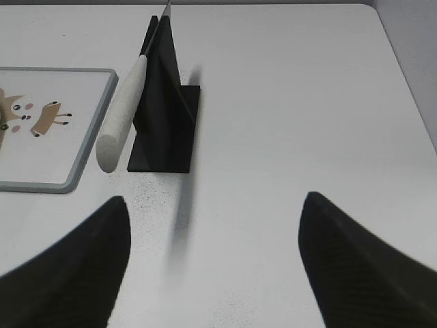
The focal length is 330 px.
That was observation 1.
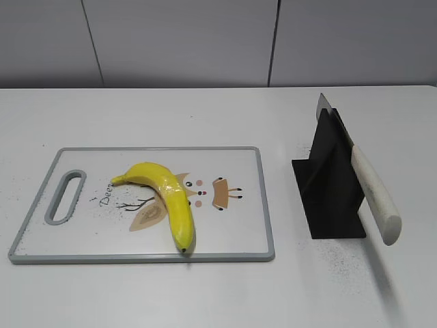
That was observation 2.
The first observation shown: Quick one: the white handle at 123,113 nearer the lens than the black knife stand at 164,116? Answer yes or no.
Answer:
Yes
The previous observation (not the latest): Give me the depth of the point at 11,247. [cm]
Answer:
36.1
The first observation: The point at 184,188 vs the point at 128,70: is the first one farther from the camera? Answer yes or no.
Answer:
No
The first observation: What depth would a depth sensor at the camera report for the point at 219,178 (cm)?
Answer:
40.3
